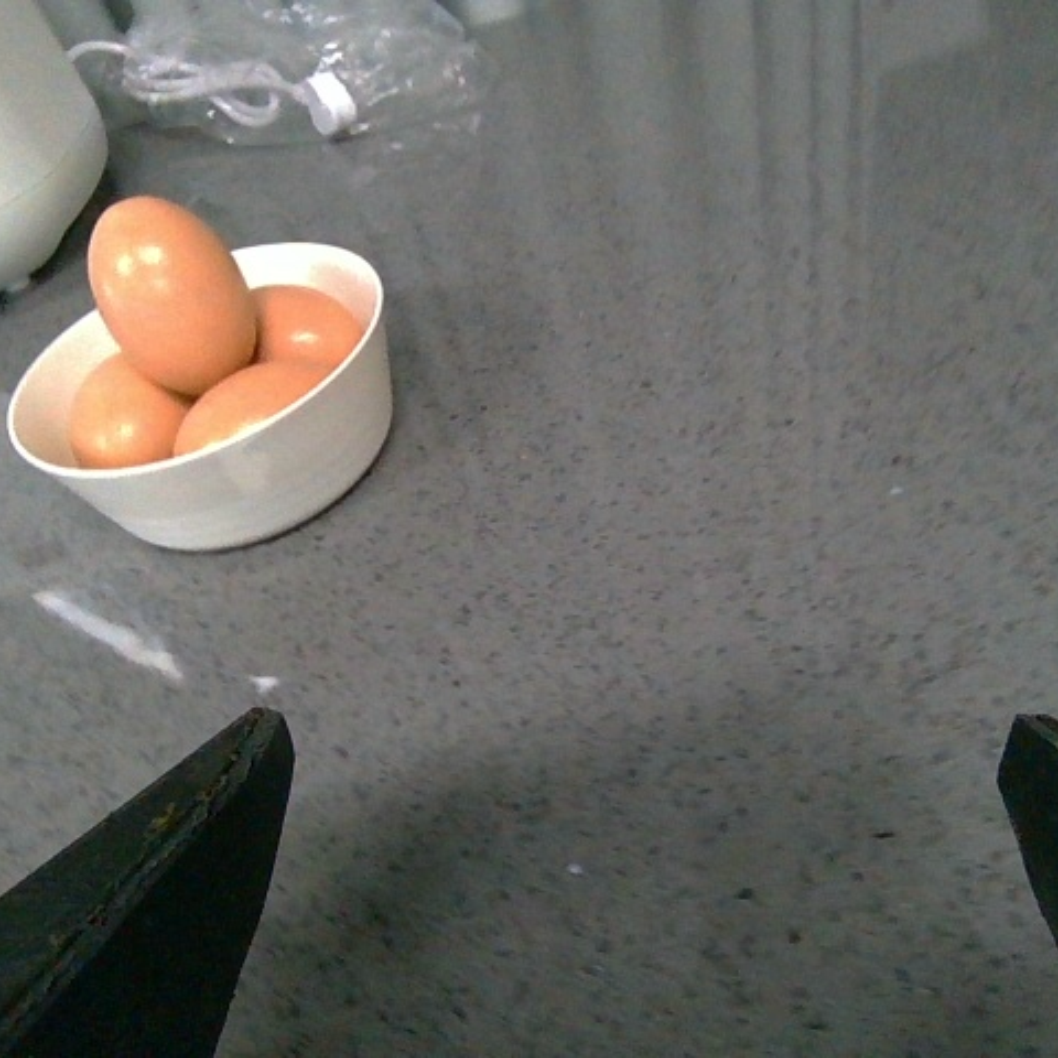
Does the width of the egg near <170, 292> fall short of 2 cm? -> No.
In the image, to move the egg to the white bowl near <234, 494>, is the direction down or up? -> down
Which lateral direction should the egg be displaced in so that it is horizontally centred in the frame, the camera remaining stationary? -> right
Camera stays still; the white bowl near <234, 494> moves. Right or left to be horizontally centred? -> right
